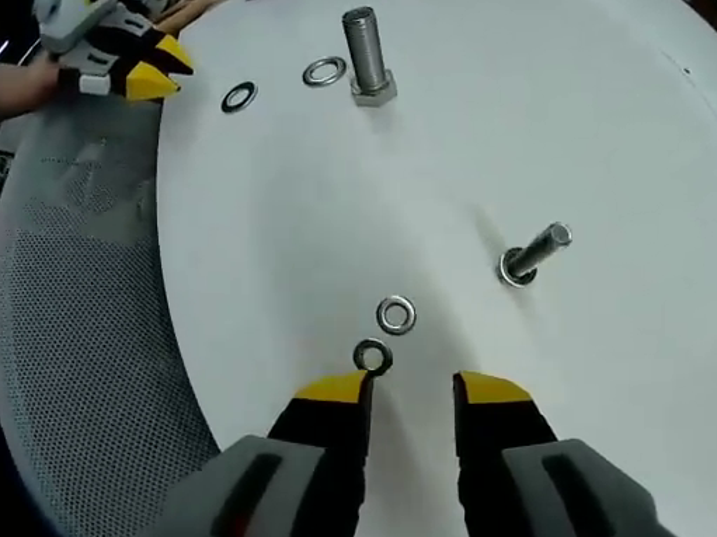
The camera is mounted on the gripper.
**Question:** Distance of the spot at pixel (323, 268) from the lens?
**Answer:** about 16.0 centimeters

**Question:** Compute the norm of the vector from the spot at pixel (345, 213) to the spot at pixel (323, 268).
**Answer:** about 3.3 centimeters

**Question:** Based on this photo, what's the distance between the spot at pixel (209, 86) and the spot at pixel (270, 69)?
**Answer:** about 7.5 centimeters

